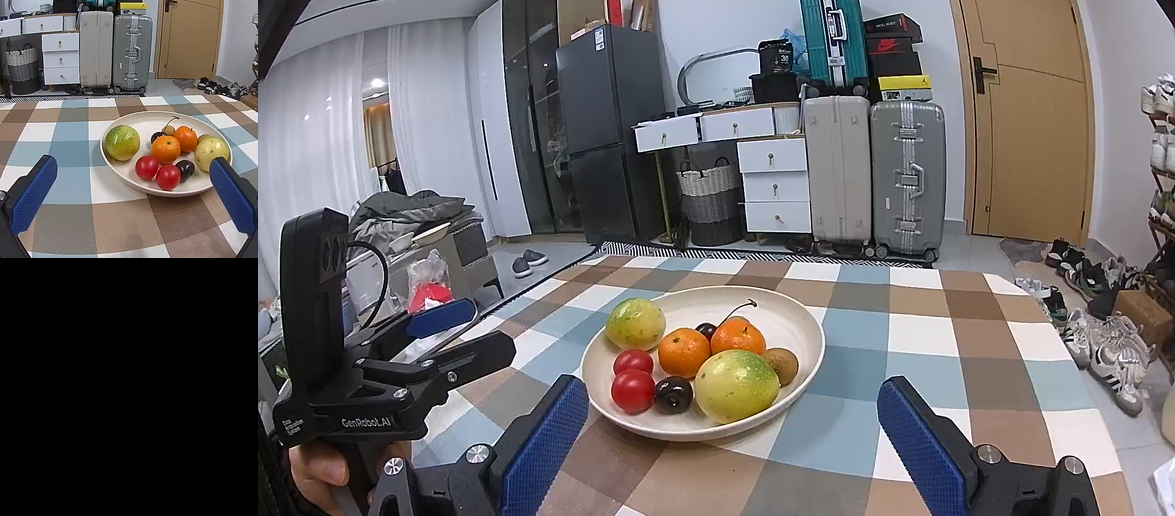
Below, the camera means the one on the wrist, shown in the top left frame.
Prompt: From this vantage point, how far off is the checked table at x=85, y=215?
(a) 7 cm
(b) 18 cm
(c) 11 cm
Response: b

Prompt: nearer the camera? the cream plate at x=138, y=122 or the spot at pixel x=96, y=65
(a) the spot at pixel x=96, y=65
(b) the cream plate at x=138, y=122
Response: b

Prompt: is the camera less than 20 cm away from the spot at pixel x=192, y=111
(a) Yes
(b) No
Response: b

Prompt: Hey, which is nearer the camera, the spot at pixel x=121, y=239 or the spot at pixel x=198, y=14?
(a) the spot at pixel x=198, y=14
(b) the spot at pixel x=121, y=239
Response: b

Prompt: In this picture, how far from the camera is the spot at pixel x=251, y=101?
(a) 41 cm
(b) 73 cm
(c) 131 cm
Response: c

